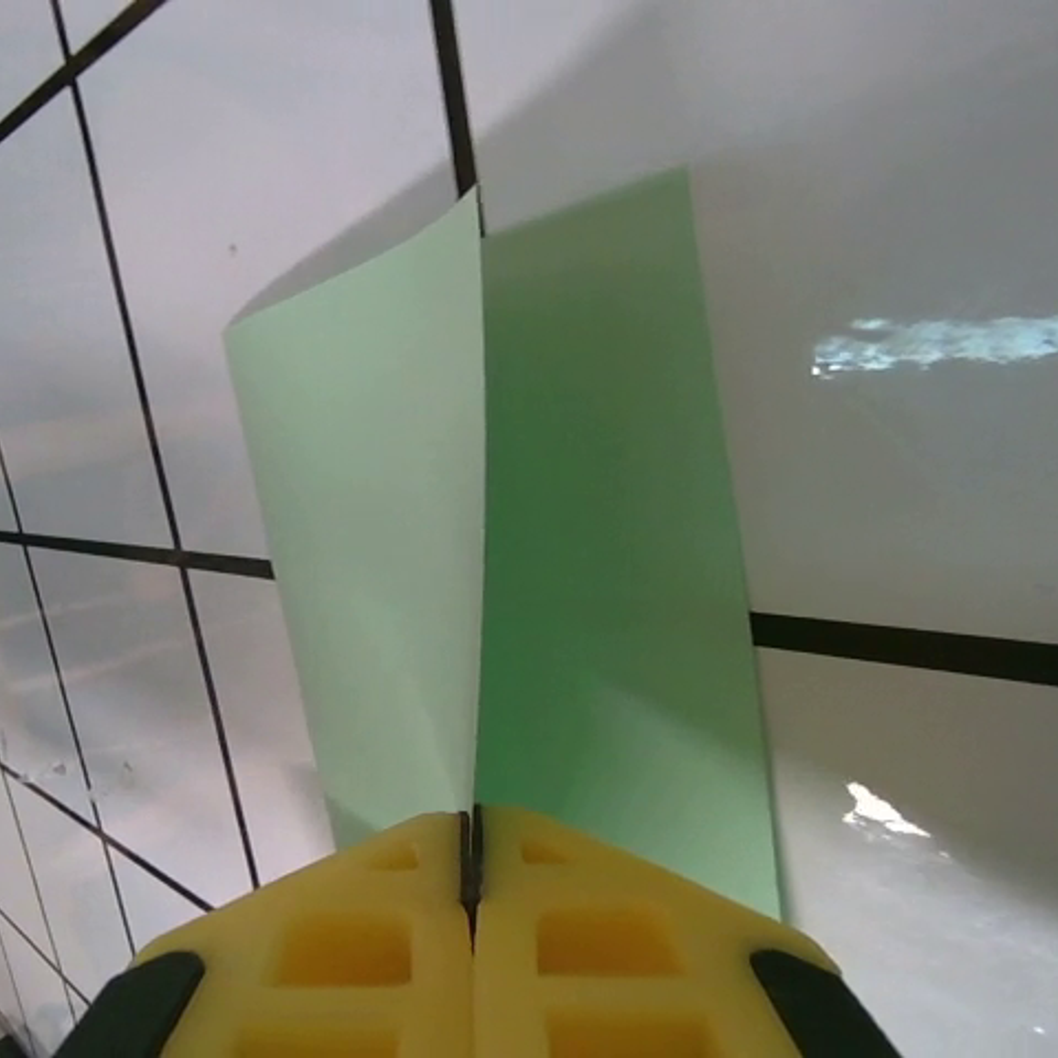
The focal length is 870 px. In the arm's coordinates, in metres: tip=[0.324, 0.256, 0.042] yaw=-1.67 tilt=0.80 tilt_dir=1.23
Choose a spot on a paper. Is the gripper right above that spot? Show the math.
Paper: pixel (609, 554)
Going straight down, the gripper lands at: (632, 753)
Error right in the image ~ -0.004 m
Error up in the image ~ 0.027 m
Image right, in the arm's axes = (cos(yaw), sin(yaw)) = (cos(-1.67), sin(-1.67)) = (-0.099, -0.995)
Image up, in the arm's axes = (-sin(yaw), cos(yaw)) = (0.995, -0.099)
Move = error right * image right + error up * image up = -0.004 * (-0.099, -0.995) + 0.027 * (0.995, -0.099) = (0.027, 0.001) m
Goal = tip + move = (0.324, 0.256) + (0.027, 0.001) = (0.351, 0.257) m
Length of the move = sqrt(0.027**2 + 0.001**2) = 0.027 m
Lined up (within 0.02 m)? 0.027 >= 0.02, so no
